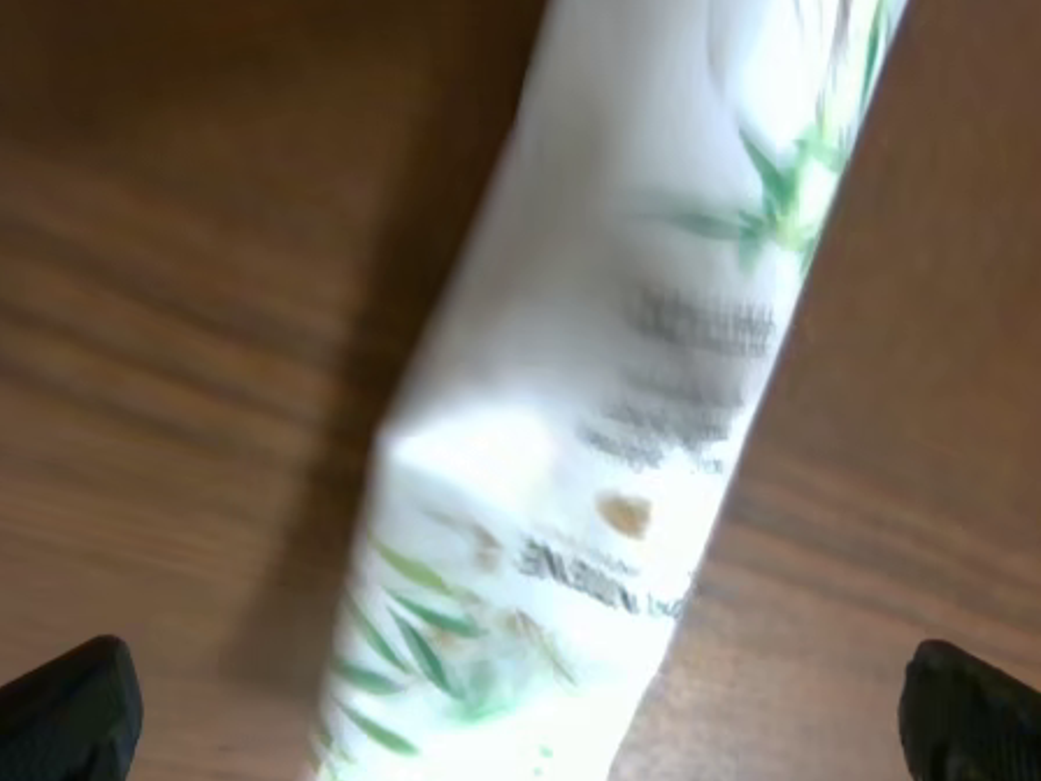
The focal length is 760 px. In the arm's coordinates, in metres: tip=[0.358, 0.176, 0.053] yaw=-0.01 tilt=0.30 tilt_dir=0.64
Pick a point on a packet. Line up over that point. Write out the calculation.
Packet: pixel (558, 445)
Going straight down, the gripper lands at: (457, 558)
Error right in the picture ≈ 0.017 m
Error up in the picture ≈ 0.020 m
Picture right, in the arm's axes = (cos(yaw), sin(yaw)) = (cos(-0.01), sin(-0.01)) = (1.000, -0.010)
Picture up, in the arm's axes = (-sin(yaw), cos(yaw)) = (0.010, 1.000)
Move = error right × picture right + error up × picture up = 0.017 × (1.000, -0.010) + 0.020 × (0.010, 1.000) = (0.017, 0.020) m
Target = tip + move = (0.358, 0.176) + (0.017, 0.020) = (0.375, 0.196) m
Distance to move = √(0.017² + 0.020²) = 0.026 m
Already lined up (within 0.02 m)? 0.026 ≥ 0.02, so no
